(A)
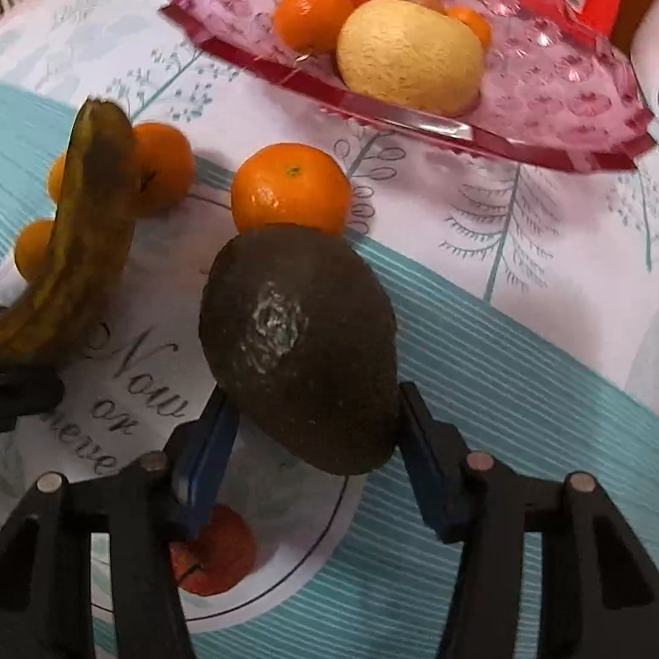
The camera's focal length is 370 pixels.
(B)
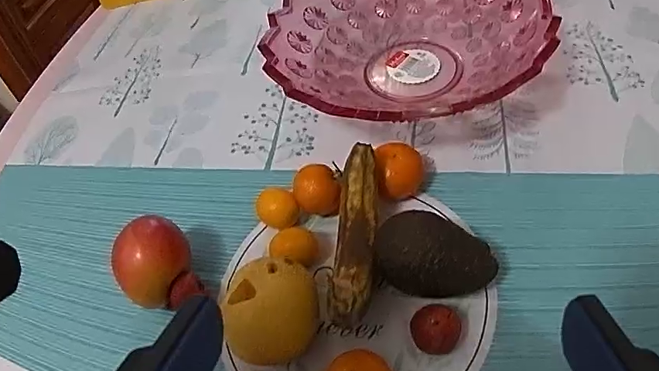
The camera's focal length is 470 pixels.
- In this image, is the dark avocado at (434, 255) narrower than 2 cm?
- no
